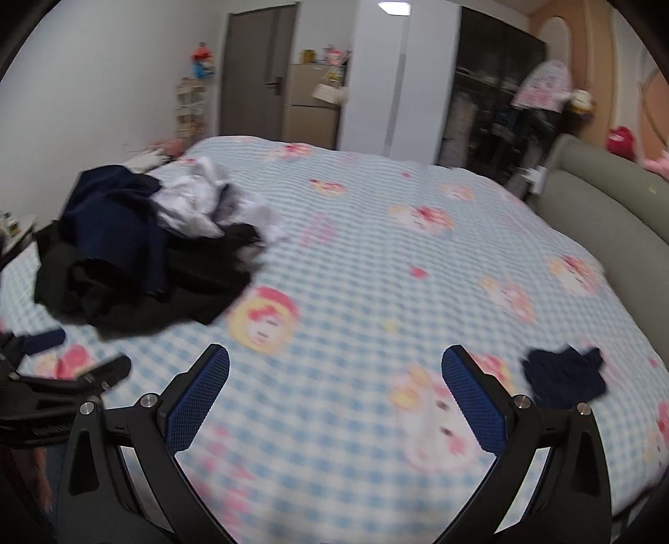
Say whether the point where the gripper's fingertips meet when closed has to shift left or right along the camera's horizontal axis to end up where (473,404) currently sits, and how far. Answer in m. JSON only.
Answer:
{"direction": "right", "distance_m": 0.050}

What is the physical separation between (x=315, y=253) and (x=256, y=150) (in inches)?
30.99

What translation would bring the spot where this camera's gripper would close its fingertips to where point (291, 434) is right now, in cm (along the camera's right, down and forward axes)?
(-4.6, 13.9, 11.1)

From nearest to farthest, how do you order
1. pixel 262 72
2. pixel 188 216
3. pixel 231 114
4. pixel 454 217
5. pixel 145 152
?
pixel 188 216 → pixel 454 217 → pixel 145 152 → pixel 262 72 → pixel 231 114

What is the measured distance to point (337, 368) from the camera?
0.32 metres

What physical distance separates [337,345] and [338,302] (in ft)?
0.29

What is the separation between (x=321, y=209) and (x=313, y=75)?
176.7 cm

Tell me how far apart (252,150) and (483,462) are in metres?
1.27

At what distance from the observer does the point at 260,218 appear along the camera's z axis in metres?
0.54

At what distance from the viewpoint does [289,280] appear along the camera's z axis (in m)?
0.45

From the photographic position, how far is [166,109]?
5.597 ft

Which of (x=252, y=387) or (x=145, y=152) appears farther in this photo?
(x=145, y=152)

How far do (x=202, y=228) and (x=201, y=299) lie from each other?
109mm

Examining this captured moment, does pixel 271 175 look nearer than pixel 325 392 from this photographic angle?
No

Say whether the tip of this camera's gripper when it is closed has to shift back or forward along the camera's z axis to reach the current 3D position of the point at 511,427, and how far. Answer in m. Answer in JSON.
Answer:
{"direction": "back", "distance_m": 0.077}

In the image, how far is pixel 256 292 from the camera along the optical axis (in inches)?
16.39

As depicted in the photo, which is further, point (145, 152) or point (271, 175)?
point (145, 152)

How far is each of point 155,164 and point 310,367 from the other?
2091 mm

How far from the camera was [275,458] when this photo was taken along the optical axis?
214 mm

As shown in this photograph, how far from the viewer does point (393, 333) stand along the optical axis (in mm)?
380

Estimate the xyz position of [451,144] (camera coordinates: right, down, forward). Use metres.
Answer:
(0.941, -1.024, 1.689)

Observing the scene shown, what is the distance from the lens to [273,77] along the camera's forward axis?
6.831 ft

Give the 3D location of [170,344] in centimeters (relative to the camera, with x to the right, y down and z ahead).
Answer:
(-22.4, 9.7, 29.4)

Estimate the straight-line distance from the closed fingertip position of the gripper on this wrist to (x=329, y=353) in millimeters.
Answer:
221

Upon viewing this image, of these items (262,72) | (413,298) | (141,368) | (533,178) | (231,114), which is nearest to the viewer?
(141,368)

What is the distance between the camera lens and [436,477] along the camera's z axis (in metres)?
0.20

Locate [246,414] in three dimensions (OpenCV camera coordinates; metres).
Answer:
(-0.097, 0.159, 0.248)
